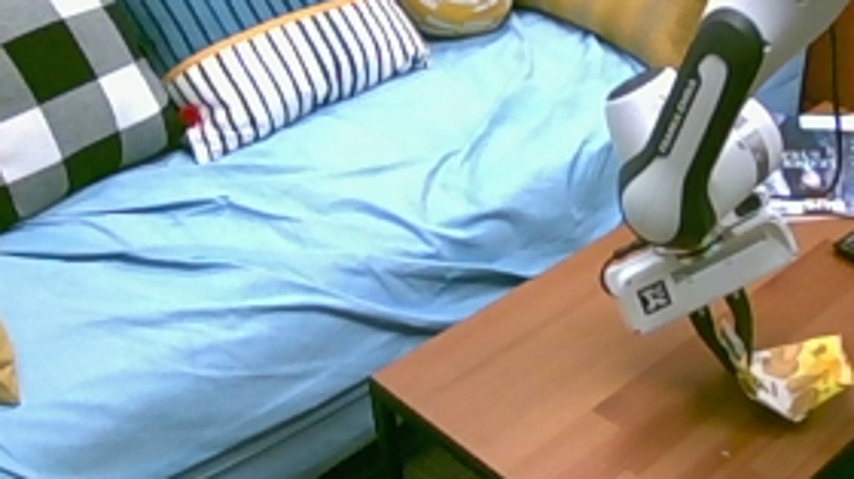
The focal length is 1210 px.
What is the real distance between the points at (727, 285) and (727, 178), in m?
0.212
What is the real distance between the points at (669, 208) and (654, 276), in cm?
19.2
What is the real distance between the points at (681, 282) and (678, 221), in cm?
19.9
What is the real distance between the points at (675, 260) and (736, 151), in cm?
18.3
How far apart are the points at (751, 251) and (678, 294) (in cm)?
9.0
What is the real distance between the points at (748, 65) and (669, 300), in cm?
36.2
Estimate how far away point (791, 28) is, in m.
0.962
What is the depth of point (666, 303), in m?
1.264
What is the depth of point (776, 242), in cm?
127.6
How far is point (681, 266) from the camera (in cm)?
125.8
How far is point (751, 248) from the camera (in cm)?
127.1
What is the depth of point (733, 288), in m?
1.281
